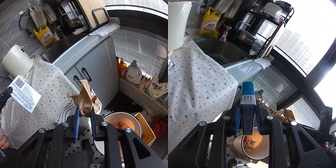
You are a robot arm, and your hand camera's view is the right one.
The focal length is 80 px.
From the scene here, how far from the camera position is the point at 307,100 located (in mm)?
711

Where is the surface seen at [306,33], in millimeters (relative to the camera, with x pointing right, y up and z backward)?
(527, 469, -510)

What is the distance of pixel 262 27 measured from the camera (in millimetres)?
684

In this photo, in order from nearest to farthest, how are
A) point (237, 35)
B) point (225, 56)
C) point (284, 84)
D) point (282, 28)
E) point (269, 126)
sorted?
point (269, 126), point (282, 28), point (237, 35), point (225, 56), point (284, 84)

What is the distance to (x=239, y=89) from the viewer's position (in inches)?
18.80

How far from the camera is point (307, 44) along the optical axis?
1.812ft

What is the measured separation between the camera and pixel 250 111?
0.338 feet

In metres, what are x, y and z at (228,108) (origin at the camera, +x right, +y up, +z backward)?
(-0.125, -0.129, -0.393)

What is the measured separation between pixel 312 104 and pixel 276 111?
0.448 meters

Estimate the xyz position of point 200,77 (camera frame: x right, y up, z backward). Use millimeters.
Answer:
(-175, 23, -230)

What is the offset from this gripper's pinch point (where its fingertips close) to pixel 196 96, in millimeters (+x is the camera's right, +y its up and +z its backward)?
(-149, -5, -54)

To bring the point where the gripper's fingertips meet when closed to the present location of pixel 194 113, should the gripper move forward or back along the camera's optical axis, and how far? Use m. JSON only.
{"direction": "forward", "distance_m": 0.030}

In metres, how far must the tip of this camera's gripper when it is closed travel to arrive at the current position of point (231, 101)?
0.253

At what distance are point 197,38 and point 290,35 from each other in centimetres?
79.4

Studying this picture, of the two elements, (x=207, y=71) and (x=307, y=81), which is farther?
(x=307, y=81)

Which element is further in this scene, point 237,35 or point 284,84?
point 284,84

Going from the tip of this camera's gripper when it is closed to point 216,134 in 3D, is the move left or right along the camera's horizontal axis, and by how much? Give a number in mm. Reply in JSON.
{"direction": "left", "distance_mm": 20}

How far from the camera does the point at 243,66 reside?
43.4 cm

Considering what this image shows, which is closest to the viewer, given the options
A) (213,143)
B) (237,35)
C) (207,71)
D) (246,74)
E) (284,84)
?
(213,143)

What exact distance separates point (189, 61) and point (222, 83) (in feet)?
0.569

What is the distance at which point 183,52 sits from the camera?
0.823ft

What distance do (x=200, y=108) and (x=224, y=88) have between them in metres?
0.115

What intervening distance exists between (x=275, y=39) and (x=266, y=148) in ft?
2.656

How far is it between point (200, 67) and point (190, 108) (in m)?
0.165

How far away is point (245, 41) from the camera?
547 millimetres

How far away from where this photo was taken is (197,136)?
43 mm
